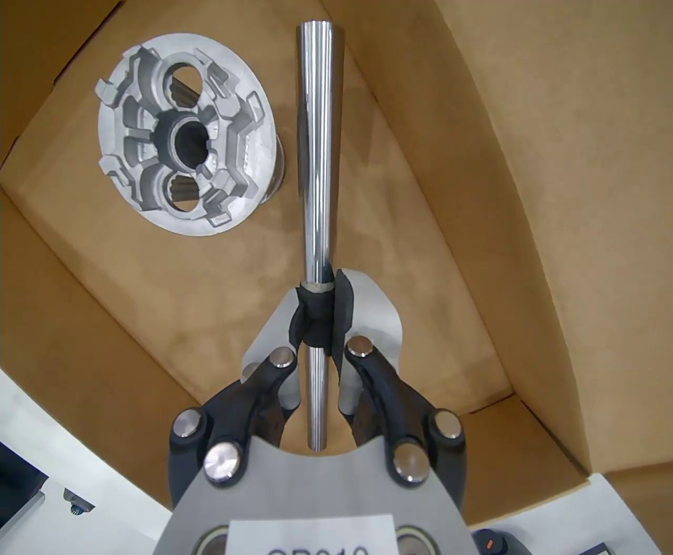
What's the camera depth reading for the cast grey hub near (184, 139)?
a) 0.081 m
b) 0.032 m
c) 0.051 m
a)
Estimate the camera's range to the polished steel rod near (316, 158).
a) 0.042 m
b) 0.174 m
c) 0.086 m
c)
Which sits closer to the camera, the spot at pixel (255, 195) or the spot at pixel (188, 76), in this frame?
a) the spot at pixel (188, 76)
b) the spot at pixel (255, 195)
b)
